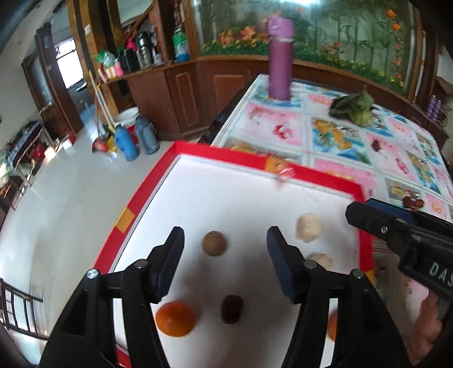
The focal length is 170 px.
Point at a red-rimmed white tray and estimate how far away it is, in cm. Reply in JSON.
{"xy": [215, 154], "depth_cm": 22.4}
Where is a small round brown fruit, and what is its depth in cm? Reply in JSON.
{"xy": [214, 243], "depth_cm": 14.7}
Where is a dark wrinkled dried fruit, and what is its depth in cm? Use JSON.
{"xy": [232, 308], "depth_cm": 11.3}
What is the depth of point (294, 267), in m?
0.072
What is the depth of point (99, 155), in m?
1.623
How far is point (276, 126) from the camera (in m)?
0.311
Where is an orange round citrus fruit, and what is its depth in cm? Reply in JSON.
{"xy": [175, 318], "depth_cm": 9.8}
